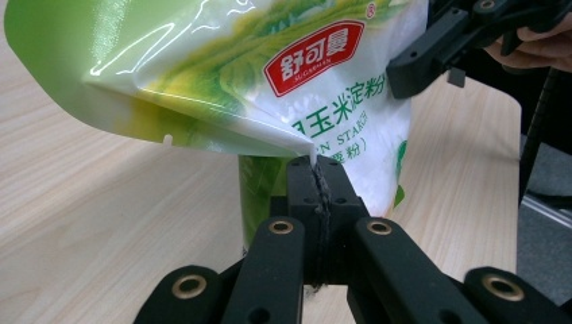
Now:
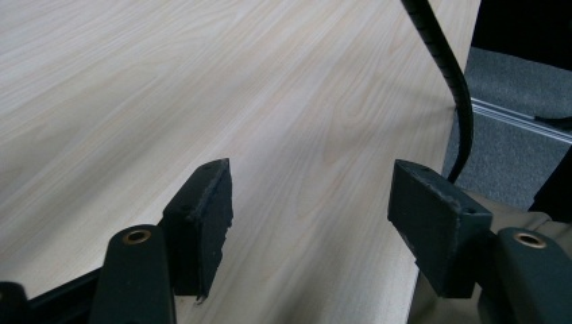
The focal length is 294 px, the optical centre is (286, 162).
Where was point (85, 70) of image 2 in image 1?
[121, 148]
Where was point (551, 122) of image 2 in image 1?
[541, 197]
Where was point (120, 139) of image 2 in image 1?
[160, 256]
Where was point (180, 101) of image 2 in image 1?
[228, 207]
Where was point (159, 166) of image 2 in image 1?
hidden
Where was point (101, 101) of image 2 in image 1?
[139, 196]
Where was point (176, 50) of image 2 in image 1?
hidden
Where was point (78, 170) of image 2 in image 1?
[109, 299]
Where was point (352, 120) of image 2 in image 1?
hidden
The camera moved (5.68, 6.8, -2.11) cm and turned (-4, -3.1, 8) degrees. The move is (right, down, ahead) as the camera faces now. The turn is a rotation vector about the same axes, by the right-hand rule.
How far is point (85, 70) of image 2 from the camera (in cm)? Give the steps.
Same point in image 1: (121, 148)
Lens distortion: small
Corrected for the turn = (121, 148) rotated by (4, 3.1, -8) degrees = (139, 150)
Parallax in y = 150 − 70 = 80 px
Pixels from centre = 150 − 162 = -12 px
Depth = (focal length × move down − pixels from centre × move ahead) / parallax = (294 × 6.8 − (-12) × (-2.11)) / 80 = (1999.2 − 25.32) / 80 = 1973.88 / 80 = 24.7 cm
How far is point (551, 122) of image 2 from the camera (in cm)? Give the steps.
Same point in image 1: (541, 197)
Lens distortion: small
Corrected for the turn = (541, 197) rotated by (4, 3.1, -8) degrees = (571, 139)
Parallax in x = 571 − 551 = 20 px
Pixels from centre = 571 − 286 = 285 px
Depth = (focal length × move right − pixels from centre × move ahead) / parallax = (294 × 5.68 − 285 × (-2.11)) / 20 = (1669.92 − (-601.35)) / 20 = 2271.27 / 20 = 113.6 cm
